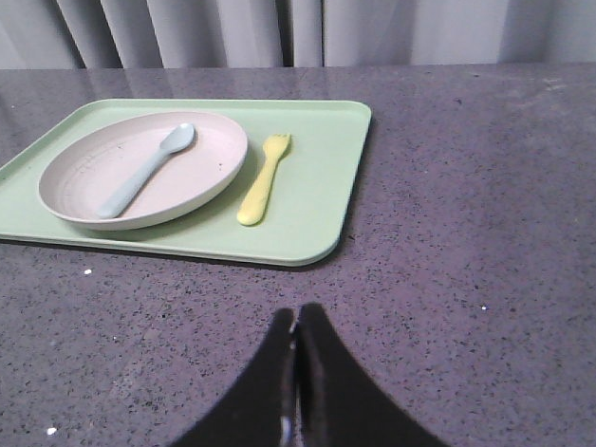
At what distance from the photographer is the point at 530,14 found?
1.861ft

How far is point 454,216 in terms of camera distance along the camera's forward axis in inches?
14.94

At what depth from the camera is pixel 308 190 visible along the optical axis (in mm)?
426

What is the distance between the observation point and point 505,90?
0.540m

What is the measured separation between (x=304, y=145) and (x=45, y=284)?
0.888 ft

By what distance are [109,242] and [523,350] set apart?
0.310 meters

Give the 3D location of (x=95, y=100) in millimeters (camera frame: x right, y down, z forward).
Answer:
(-279, -170, 643)

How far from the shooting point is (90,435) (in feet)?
0.880

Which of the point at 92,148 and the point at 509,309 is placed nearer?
the point at 509,309

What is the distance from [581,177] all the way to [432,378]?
24.3 centimetres

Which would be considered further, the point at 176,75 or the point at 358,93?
the point at 176,75

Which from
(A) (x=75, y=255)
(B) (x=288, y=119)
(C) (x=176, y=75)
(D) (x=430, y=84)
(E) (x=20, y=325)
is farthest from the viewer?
(C) (x=176, y=75)

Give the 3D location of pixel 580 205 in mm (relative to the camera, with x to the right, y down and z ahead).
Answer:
(223, -14, 374)

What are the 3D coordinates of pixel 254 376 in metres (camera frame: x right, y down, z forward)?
(-0.007, 0.026, 0.082)

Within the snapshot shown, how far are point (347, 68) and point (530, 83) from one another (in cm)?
22.8

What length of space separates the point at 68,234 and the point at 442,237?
12.33 inches

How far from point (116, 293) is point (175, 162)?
0.172 meters

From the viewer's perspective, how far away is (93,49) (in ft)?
2.475

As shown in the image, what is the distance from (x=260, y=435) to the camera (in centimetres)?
6.5

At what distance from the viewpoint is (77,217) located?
407 mm

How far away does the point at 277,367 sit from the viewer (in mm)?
84

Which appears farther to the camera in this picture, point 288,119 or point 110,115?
point 110,115

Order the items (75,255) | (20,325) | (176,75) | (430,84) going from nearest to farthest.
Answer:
(20,325) → (75,255) → (430,84) → (176,75)
